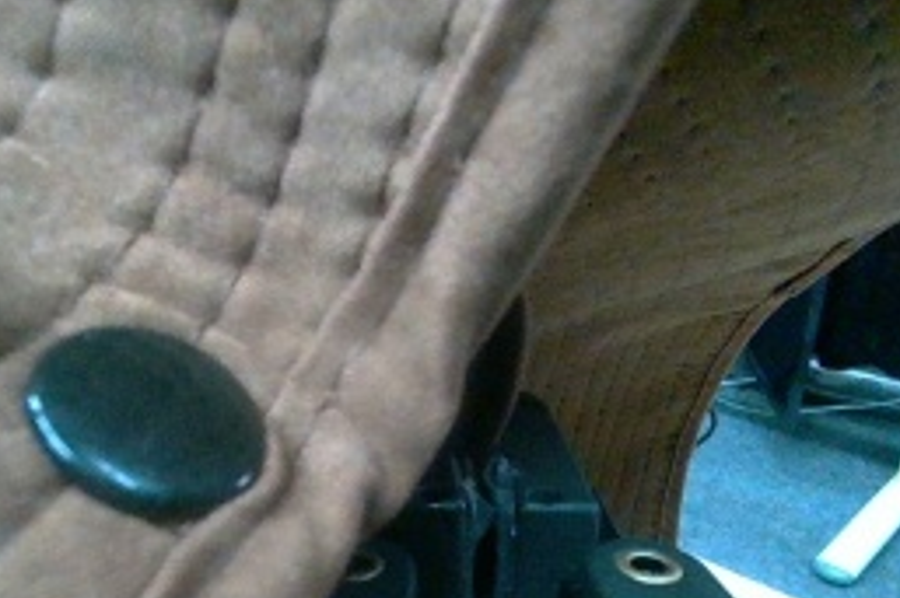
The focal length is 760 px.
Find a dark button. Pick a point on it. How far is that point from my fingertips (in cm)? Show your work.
Where the fingertips would meet: at (440, 456), depth ≈ 11.2 cm
Dark button: at (194, 445), depth ≈ 6.1 cm
Forward = object depth - fingertip depth = 6.1 - 11.2 = -5.1 cm
Right of the fingertips ≈ -2.4 cm
Down from the fingertips ≈ -0.4 cm
Total distance = sqrt(forward^2 + right^2 + down^2) = sqrt((-5.1)^2 + (-2.4)^2 + (-0.4)^2) = 5.7 cm
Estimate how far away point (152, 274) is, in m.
0.070
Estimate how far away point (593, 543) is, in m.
0.080
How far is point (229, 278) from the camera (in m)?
0.071
